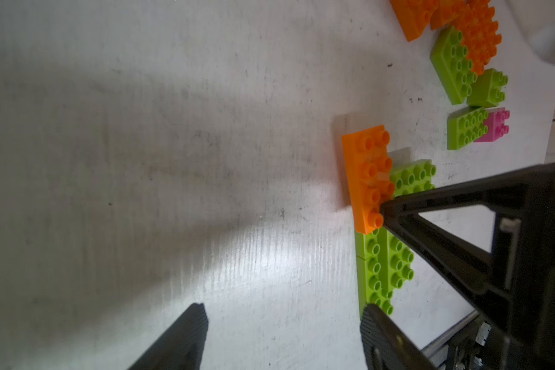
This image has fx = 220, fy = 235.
Query: Suppose the picture is rotated 270 degrees counterclockwise. Is the spare bricks then in the top or bottom half?
Result: bottom
Query: If the arm jogs its gripper a bit to the left in the camera image, does that move it toward or away from the spare bricks?
Result: away from
